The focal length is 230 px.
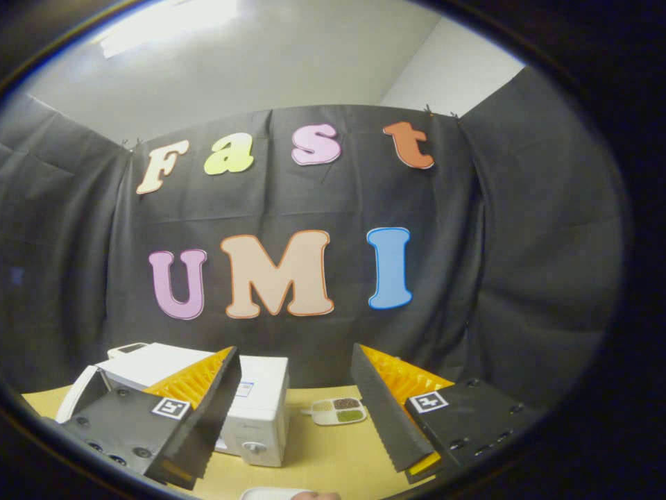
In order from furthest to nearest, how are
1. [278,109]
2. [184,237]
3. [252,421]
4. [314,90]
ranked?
[314,90], [278,109], [184,237], [252,421]

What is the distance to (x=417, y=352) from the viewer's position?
73.7 cm

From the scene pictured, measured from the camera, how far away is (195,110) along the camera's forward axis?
145.3cm

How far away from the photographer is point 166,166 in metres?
0.716

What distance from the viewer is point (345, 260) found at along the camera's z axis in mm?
739

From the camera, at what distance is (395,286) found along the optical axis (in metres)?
0.746

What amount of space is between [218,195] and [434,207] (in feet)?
2.702

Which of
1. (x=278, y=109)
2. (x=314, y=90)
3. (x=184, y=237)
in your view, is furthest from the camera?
(x=314, y=90)

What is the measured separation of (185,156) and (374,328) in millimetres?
1097

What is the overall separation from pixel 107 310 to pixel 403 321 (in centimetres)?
119.8

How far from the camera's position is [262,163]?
0.763 meters

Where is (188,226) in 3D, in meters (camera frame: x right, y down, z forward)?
(-0.536, -0.107, 0.704)

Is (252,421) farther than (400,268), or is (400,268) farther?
(400,268)

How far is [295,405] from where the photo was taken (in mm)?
545

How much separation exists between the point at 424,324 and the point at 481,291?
0.299 m

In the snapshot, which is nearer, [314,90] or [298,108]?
[298,108]

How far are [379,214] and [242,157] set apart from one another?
58.1cm

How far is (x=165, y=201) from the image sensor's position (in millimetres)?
701

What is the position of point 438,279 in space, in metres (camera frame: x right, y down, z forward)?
(0.396, 0.118, 0.755)

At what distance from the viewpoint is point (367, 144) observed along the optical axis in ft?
2.647

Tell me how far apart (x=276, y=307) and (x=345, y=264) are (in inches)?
11.08

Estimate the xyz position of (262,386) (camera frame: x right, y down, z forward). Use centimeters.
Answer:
(-12.2, 29.8, 33.7)

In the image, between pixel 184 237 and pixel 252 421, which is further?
pixel 184 237
